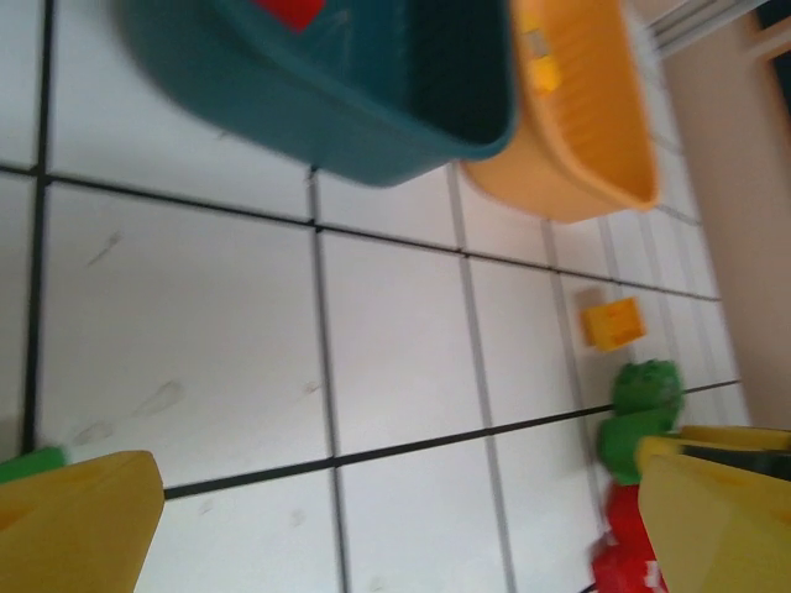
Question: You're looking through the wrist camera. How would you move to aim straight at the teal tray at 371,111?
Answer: 0.009 m left and 0.056 m up.

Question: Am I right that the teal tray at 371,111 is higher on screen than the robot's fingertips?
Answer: Yes.

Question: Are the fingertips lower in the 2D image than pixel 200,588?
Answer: No.

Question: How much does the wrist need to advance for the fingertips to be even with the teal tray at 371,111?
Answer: Approximately 0.103 m.

